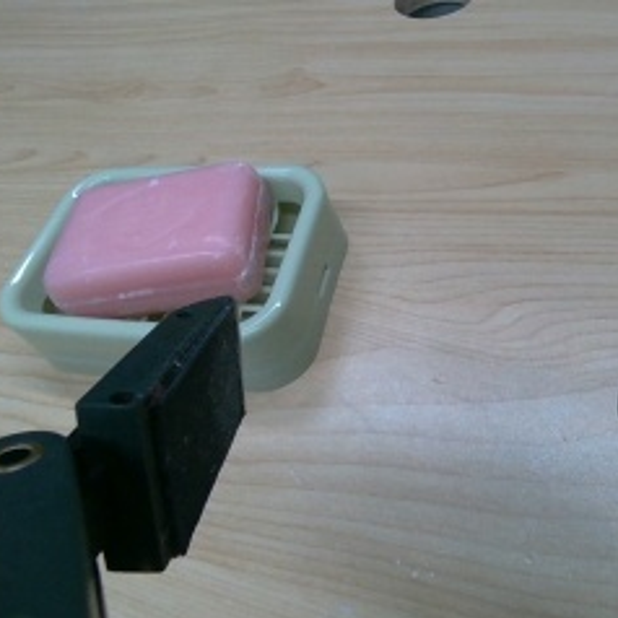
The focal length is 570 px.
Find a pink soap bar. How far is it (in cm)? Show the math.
Position in the image: (162, 240)
Edge pixels: (51, 258), (267, 227)
Size in pixels = √((267 − 51)² + (258 − 227)²) = 218 px
True size ≈ 8.0 cm
Distance from the camera = focal length × true size ÷ size in pixels = 570 × 8.0 ÷ 218 = 20.9 cm
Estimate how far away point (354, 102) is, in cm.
29.6
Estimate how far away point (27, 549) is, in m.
0.05
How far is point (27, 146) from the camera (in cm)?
33.5
